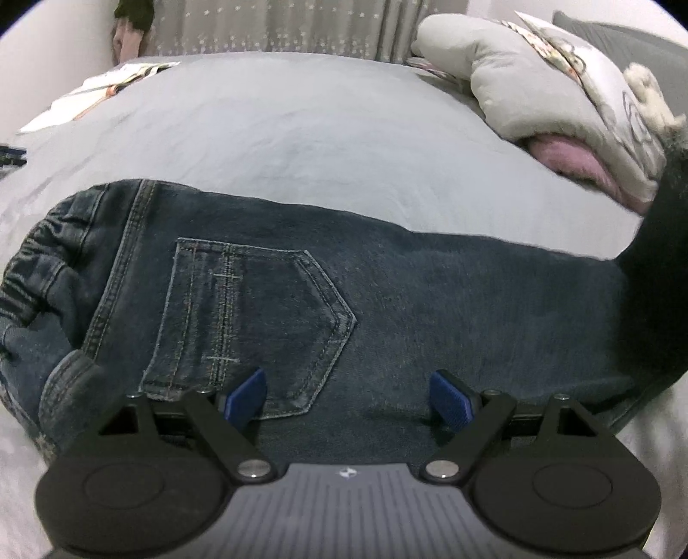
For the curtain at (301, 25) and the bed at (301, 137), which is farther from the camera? The curtain.
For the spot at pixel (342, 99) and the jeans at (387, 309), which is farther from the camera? The spot at pixel (342, 99).
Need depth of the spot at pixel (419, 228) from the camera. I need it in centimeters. 29 centimeters.
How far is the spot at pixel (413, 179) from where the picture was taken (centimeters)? 36 centimeters.
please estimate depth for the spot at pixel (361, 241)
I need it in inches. 9 inches.
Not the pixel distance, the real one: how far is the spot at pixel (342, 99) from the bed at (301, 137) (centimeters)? 25 centimeters.
